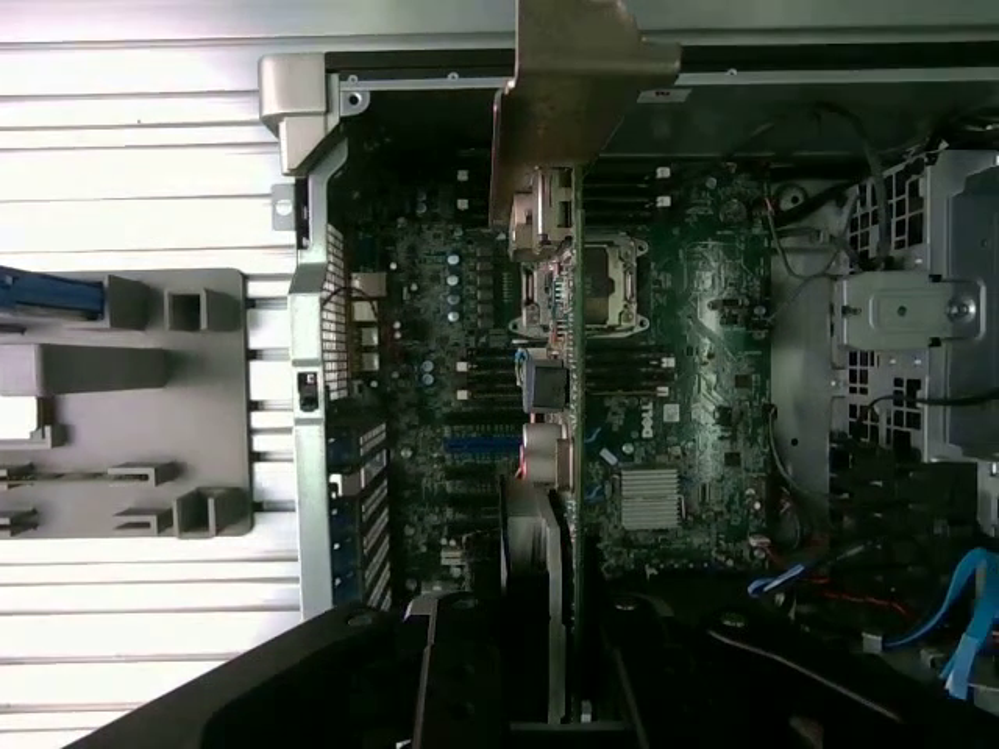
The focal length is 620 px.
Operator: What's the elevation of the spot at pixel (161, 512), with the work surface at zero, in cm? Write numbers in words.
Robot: two centimetres
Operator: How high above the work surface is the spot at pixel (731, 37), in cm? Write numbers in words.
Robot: zero centimetres
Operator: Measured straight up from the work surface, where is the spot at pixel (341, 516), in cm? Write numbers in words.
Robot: thirteen centimetres
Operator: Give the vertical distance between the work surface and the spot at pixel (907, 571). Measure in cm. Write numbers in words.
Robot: nine centimetres
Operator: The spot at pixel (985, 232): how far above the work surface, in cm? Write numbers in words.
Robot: nine centimetres
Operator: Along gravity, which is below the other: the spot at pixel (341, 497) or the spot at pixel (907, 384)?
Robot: the spot at pixel (907, 384)
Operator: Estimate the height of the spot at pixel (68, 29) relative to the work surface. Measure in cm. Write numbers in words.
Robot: zero centimetres
